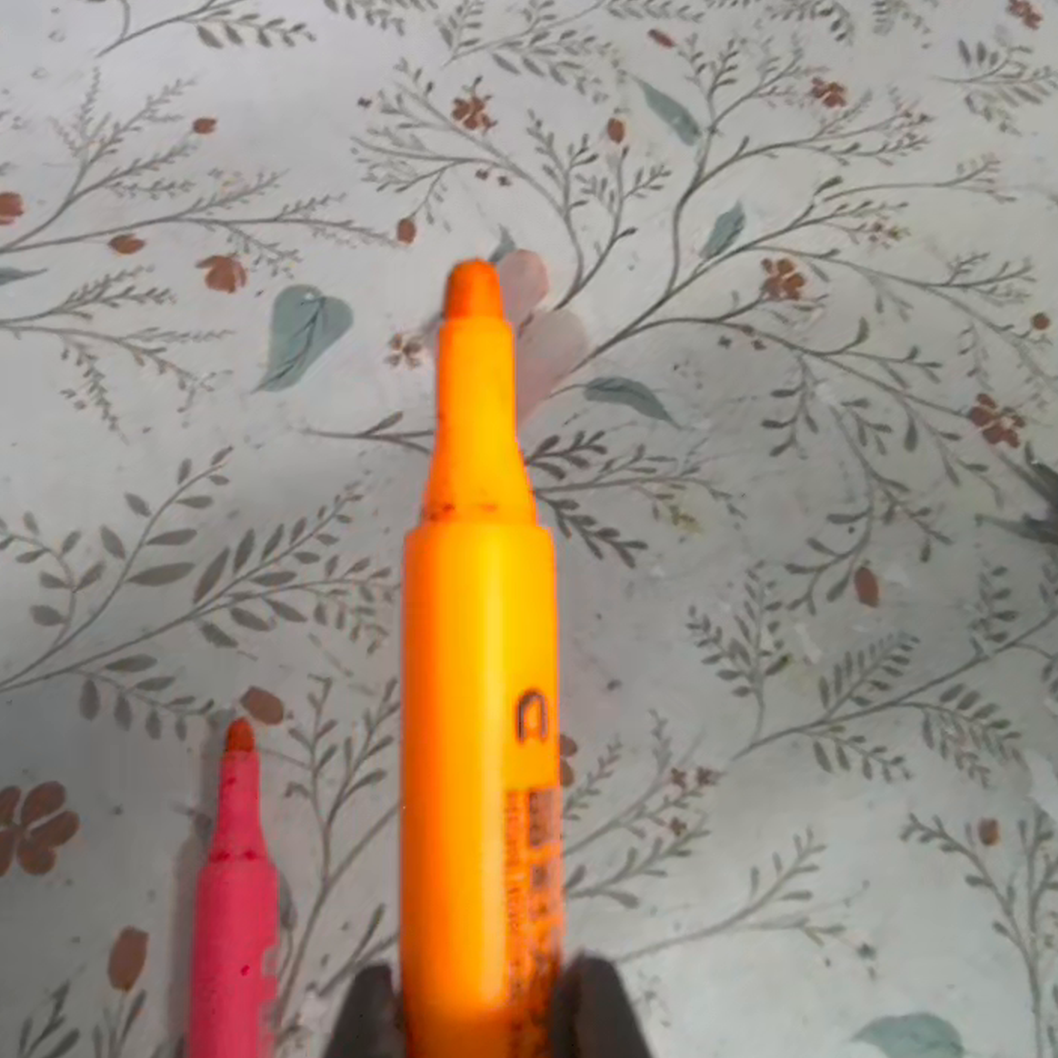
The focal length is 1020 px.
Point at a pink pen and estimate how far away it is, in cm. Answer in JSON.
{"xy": [229, 1040], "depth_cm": 17.2}
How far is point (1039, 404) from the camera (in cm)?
31.4
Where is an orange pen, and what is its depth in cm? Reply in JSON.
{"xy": [480, 884], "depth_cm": 7.9}
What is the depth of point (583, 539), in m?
0.250
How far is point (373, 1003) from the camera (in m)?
0.082
